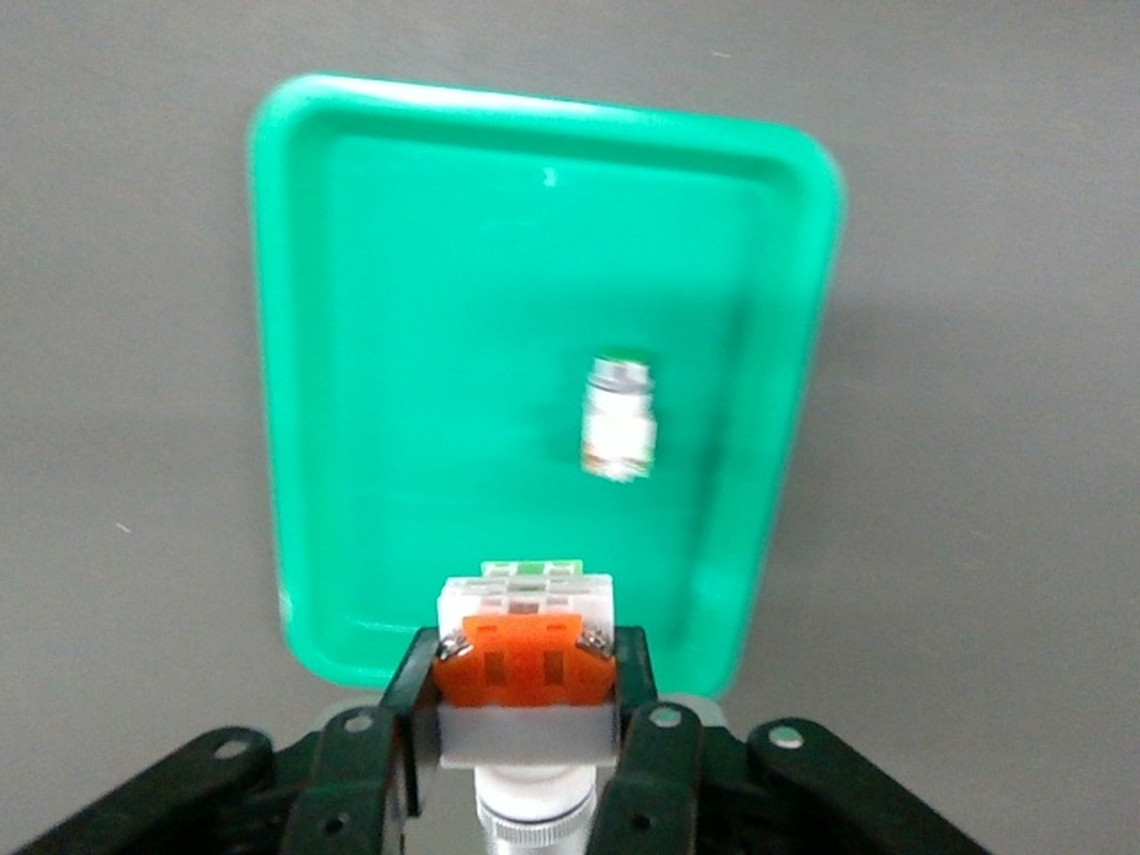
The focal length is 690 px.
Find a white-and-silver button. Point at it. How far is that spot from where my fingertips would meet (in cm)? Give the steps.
Where the fingertips would meet: at (532, 696), depth ≈ 16.4 cm
White-and-silver button: at (622, 415), depth ≈ 34.0 cm
Forward = object depth - fingertip depth = 34.0 - 16.4 = 17.6 cm
Right of the fingertips ≈ 3.3 cm
Down from the fingertips ≈ -7.2 cm
Straight-line distance = √(forward² + right² + down²) = √(17.6² + 3.3² + (-7.2)²) = 19.3 cm
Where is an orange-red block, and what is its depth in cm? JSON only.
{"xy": [529, 647], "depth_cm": 13.5}
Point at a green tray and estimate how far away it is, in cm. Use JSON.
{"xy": [447, 268], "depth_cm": 34.5}
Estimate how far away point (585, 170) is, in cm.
32.7
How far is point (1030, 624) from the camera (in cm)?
43.0
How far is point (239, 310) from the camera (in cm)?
35.4
